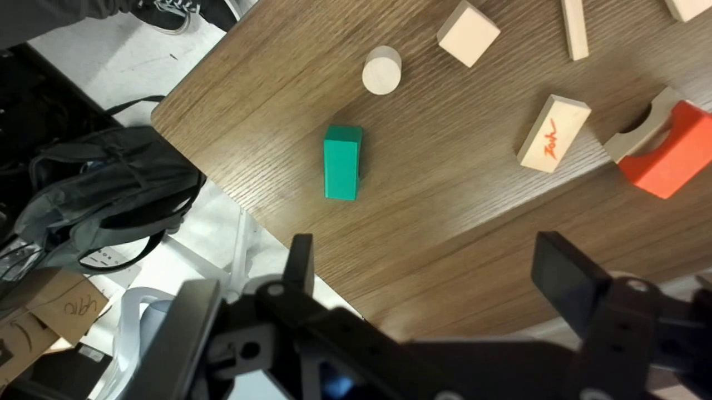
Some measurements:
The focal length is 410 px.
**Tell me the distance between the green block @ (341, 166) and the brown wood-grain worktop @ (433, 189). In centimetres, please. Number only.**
9.6

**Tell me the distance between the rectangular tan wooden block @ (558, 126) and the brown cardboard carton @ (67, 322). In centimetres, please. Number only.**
141.9

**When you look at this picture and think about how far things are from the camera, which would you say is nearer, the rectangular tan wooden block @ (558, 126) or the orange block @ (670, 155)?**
orange block

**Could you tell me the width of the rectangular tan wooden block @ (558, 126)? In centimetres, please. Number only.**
3.5

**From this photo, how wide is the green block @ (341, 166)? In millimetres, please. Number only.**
31

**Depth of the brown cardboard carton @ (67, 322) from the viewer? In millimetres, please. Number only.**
1216

